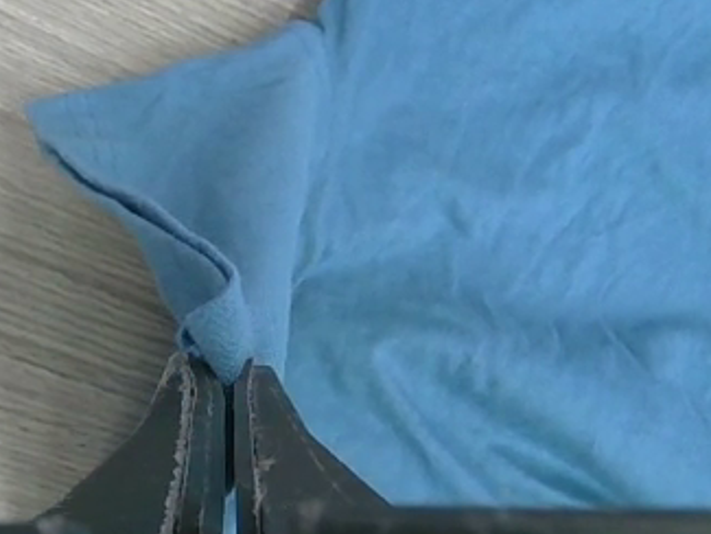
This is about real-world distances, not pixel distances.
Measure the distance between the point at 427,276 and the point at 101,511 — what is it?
0.825ft

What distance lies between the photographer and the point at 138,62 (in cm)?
27.8

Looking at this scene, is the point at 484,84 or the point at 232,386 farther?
the point at 484,84

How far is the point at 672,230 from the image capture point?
1.263 feet

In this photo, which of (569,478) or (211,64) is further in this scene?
(569,478)

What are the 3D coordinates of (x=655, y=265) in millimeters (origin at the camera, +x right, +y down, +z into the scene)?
(125, 0, 379)

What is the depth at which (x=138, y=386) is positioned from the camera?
27.6 centimetres

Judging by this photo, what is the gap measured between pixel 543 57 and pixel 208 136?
6.05 inches

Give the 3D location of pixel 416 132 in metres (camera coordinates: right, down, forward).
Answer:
(0.022, -0.050, 0.326)

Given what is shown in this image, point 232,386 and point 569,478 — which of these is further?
point 569,478

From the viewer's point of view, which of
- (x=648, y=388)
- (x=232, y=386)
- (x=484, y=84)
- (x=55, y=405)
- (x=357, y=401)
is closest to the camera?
(x=232, y=386)

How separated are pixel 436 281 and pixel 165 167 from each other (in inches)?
4.48

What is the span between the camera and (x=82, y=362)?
10.50 inches

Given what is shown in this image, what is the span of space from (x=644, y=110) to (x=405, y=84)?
0.117 m

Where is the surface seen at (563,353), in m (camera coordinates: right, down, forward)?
(0.081, 0.034, 0.351)

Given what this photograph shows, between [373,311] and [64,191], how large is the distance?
11.6cm

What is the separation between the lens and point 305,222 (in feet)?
0.980

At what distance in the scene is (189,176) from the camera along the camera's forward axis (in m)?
0.265

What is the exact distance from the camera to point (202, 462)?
105mm

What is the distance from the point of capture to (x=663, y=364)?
380mm

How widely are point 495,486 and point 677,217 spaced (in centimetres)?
14.3

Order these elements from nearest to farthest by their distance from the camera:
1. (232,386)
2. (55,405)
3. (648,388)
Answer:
(232,386) → (55,405) → (648,388)

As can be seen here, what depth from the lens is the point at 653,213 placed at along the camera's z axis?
37.9 centimetres
